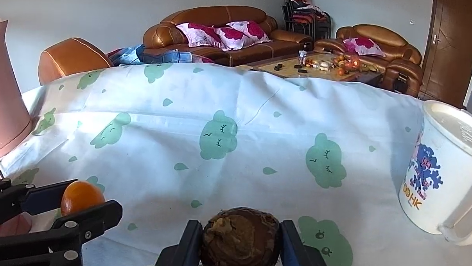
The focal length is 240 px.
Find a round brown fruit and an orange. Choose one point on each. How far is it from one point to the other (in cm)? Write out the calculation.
Round brown fruit: at (241, 244), depth ≈ 10.1 cm
Orange: at (80, 196), depth ≈ 13.2 cm
Offset in the image plane ≈ 10.6 cm
Depth offset = 13.2 − 10.1 = 3.1 cm
Total distance = √(offset in the image plane² + depth offset²) = √(10.6² + 3.1²) = 11.0 cm
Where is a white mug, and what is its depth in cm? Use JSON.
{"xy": [430, 199], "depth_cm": 15.3}
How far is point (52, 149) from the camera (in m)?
0.261
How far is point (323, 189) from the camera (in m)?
0.212
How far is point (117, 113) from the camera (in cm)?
29.8
